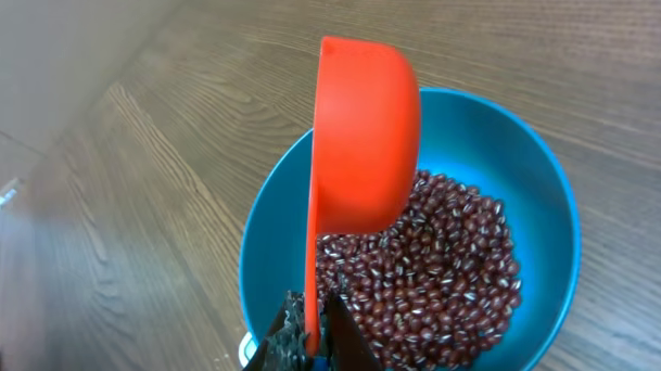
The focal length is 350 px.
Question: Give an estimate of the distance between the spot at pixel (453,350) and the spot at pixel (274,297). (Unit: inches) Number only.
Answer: 4.0

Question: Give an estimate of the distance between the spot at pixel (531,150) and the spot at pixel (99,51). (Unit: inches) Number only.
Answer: 33.5

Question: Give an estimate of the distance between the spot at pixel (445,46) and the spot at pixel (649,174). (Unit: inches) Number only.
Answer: 7.9

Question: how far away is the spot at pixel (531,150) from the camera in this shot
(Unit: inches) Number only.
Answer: 6.3

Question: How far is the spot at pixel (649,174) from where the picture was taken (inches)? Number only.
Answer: 8.6

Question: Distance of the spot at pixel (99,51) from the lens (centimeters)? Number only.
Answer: 72.4

